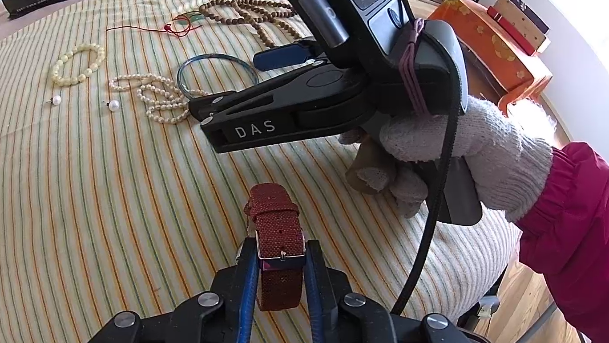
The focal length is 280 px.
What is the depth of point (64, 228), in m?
0.132
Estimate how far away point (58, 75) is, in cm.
17.8
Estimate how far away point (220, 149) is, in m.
0.145
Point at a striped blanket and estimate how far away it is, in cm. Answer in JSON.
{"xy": [76, 213], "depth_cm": 13.9}
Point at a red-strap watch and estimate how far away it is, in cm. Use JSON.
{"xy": [272, 209], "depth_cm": 12.3}
